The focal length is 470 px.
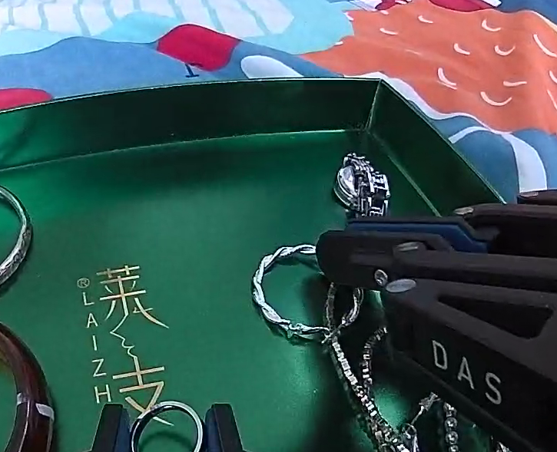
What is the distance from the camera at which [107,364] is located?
13.2 centimetres

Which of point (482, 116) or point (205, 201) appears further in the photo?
point (482, 116)

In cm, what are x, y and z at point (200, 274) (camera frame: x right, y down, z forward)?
(-2.7, 1.7, 16.4)

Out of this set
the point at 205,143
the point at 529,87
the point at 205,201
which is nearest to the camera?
the point at 205,201

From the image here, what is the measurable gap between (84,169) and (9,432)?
0.123 m

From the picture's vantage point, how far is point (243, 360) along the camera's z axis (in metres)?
0.142

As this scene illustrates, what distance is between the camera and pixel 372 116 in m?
0.252

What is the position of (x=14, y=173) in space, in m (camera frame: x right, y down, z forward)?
(-0.117, -0.027, 0.190)

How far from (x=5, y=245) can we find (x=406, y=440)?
15.7cm

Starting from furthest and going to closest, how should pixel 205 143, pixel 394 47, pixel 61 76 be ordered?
pixel 394 47 → pixel 61 76 → pixel 205 143

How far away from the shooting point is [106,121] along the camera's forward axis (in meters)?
0.200

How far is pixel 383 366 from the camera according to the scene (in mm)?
148

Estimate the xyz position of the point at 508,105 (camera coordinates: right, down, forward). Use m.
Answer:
(0.150, -0.080, 0.273)

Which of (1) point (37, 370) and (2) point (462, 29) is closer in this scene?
(1) point (37, 370)

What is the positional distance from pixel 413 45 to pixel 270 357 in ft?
0.956

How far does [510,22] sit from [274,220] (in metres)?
0.297

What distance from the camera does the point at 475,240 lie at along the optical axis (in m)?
0.132

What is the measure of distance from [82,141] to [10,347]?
0.114 metres

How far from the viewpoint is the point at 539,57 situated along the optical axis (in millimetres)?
298

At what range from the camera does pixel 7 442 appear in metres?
0.105

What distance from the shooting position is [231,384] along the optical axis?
0.135 meters

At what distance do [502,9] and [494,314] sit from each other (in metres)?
0.374

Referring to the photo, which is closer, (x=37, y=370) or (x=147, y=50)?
(x=37, y=370)
